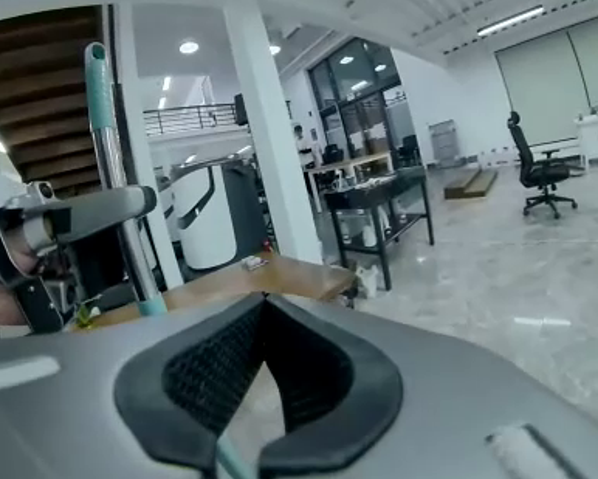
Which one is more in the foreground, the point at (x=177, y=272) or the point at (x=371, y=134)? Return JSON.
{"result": "point at (x=177, y=272)"}
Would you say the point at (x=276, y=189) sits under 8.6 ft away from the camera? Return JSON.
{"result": true}
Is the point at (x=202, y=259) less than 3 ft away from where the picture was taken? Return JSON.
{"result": false}
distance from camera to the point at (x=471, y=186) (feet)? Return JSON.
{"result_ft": 12.0}
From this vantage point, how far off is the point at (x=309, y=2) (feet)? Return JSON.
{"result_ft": 5.1}
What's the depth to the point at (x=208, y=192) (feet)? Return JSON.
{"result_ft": 5.5}
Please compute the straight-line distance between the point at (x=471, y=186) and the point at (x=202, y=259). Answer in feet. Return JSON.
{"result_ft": 14.3}
